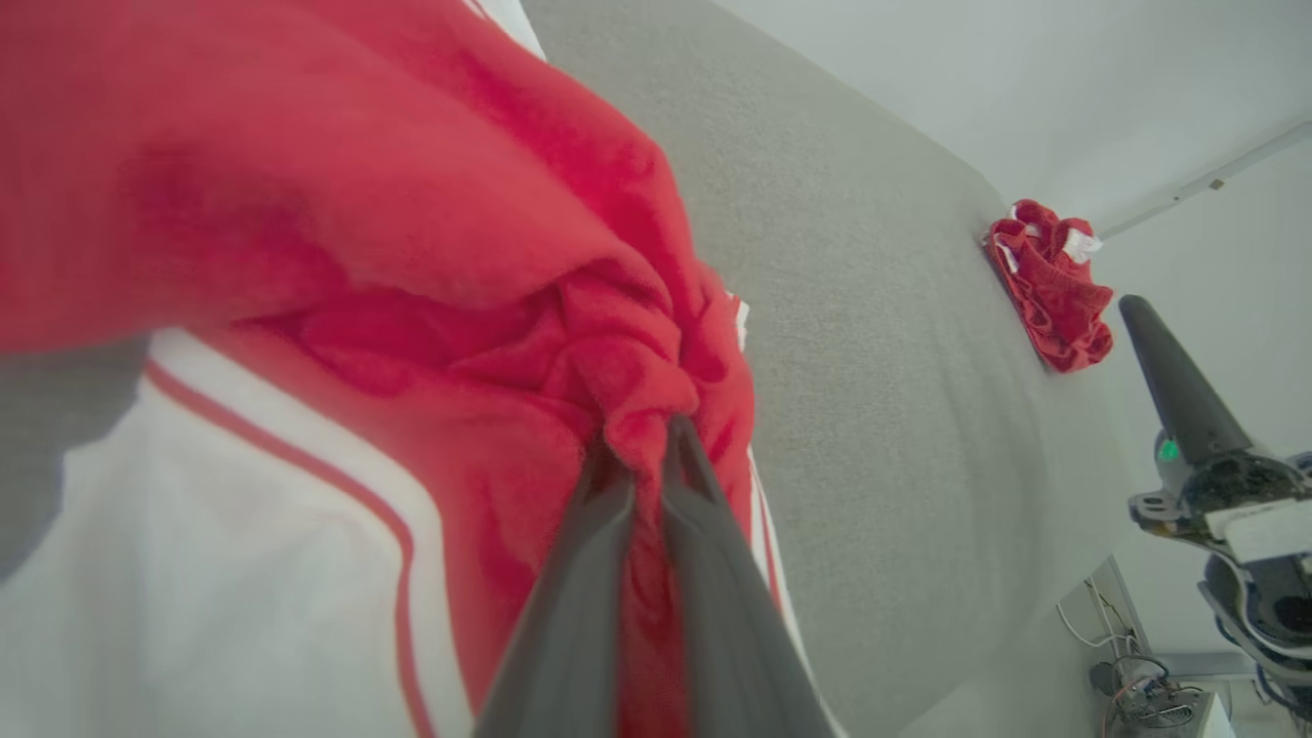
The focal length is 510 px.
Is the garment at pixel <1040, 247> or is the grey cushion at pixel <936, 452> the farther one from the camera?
the garment
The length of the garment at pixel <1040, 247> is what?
15.7 centimeters
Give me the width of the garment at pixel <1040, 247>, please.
7.3 centimeters
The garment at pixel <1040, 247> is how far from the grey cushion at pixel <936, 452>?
28.6 centimeters
